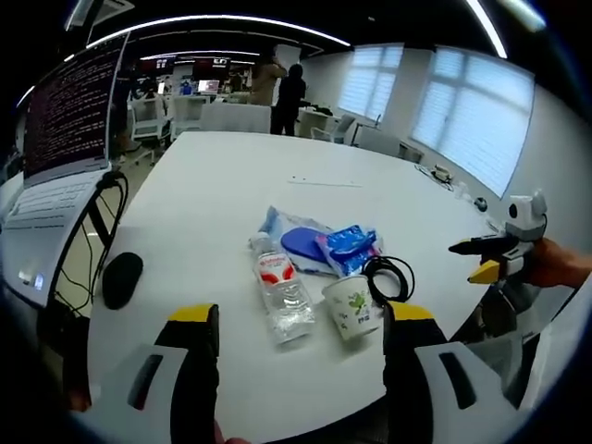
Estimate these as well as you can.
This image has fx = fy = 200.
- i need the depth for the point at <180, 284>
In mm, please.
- About 245 mm
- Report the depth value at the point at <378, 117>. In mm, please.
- About 2978 mm
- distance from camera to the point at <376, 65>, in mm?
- About 2763 mm
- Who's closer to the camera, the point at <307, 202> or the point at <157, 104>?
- The point at <307, 202>
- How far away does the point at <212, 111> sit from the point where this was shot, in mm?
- About 906 mm
